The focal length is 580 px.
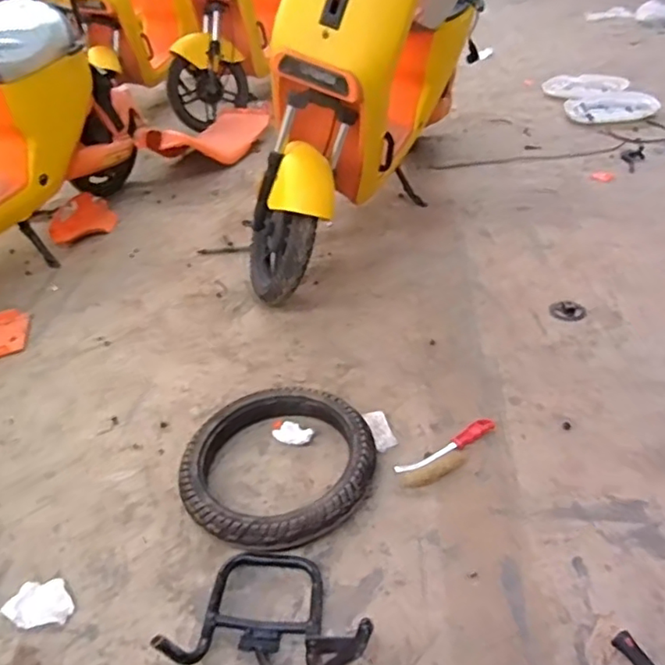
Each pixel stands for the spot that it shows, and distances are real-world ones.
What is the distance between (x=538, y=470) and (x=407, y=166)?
138.6 centimetres

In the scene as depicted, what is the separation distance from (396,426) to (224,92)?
1.95 m

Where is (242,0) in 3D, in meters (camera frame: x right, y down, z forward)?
(-0.383, -1.409, 2.470)

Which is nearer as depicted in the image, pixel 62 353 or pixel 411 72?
pixel 62 353

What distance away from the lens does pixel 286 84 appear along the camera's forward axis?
1320 millimetres

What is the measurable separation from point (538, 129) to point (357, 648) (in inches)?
82.91

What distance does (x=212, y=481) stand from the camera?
3.597 ft

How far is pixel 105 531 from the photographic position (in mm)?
1037

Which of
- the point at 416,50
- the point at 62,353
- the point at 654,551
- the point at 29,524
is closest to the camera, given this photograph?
the point at 654,551

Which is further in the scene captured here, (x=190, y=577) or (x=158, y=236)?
(x=158, y=236)

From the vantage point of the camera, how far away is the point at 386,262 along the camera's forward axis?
164.3 centimetres

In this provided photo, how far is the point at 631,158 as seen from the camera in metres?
2.00

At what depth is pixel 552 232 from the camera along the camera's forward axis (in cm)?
171.1

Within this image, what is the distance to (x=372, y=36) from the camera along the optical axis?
125.8 centimetres

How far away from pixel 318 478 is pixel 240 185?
138.0 cm

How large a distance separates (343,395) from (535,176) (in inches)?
45.75

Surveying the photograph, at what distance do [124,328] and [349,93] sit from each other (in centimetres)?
80.4

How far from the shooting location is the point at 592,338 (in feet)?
4.35

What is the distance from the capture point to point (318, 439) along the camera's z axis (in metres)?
1.18

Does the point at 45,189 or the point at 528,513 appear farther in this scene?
the point at 45,189

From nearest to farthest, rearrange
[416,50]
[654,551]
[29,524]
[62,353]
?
[654,551], [29,524], [62,353], [416,50]

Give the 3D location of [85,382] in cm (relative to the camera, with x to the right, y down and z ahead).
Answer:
(-56.9, 11.6, 134.2)

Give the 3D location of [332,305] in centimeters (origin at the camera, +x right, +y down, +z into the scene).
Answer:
(0.1, -6.9, 149.7)
